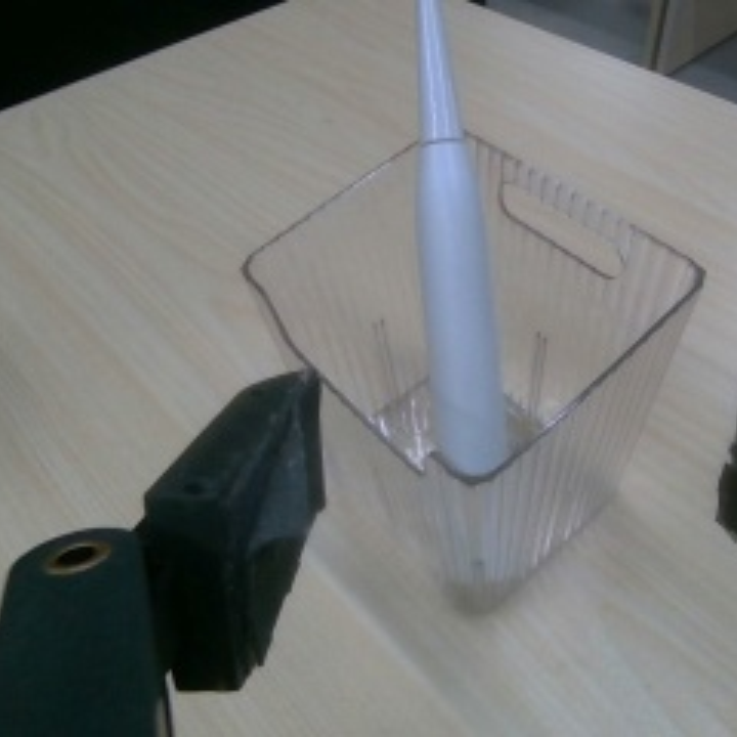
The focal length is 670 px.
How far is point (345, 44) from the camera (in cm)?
52.7
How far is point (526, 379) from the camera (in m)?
0.279
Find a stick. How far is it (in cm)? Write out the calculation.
Location: (459, 308)
Endpoints: (420, 241), (487, 236)
Size in pixels = sqrt((487 - 420)^2 + (241 - 236)^2) = 67 px
Physical size ≈ 2.2 cm
Distance from the camera = focal length * physical size / size in pixels = 670 * 2.2 / 67 = 22.0 cm
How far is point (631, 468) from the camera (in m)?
0.276
